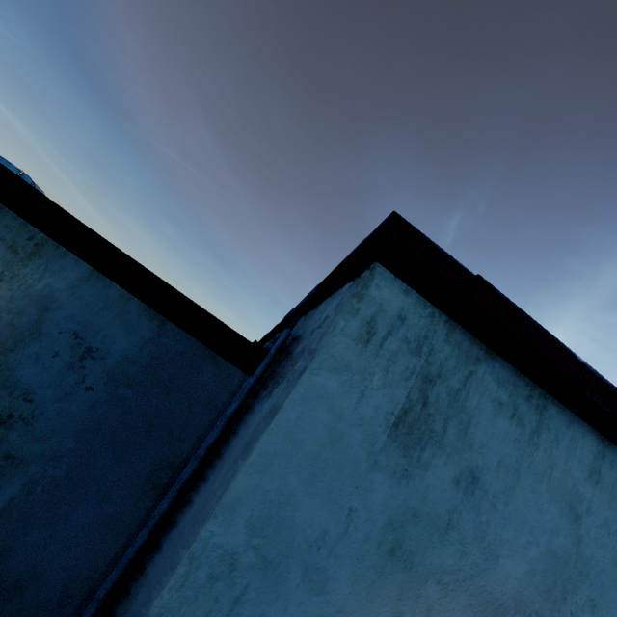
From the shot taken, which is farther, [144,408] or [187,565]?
[144,408]

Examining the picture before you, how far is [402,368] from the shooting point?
5.15 feet

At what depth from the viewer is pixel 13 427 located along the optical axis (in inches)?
93.8

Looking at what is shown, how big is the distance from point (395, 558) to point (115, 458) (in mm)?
2268

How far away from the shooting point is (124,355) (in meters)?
2.68

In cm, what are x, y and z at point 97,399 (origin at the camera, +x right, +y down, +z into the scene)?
(-175, 76, 256)

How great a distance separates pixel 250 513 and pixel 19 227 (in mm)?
3086

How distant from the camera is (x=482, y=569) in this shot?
146cm

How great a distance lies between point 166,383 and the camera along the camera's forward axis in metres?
2.72

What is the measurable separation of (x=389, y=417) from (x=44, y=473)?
268 centimetres

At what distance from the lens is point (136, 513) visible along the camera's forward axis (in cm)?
247

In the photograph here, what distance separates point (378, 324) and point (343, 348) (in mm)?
232

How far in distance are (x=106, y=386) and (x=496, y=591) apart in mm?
2905

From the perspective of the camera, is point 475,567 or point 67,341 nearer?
point 475,567

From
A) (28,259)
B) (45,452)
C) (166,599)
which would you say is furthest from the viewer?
(28,259)

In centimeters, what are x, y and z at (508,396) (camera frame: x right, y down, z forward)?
(110, 49, 170)

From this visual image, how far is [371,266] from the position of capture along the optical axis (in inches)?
65.8

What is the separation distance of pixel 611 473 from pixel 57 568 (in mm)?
3758

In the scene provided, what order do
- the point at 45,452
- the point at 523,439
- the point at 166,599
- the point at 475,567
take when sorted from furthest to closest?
the point at 45,452
the point at 523,439
the point at 475,567
the point at 166,599

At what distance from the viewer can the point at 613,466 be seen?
5.86 feet

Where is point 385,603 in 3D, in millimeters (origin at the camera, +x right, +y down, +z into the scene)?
(328, 1264, 1319)

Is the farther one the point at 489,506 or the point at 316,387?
the point at 489,506

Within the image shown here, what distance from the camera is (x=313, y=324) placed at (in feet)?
7.12
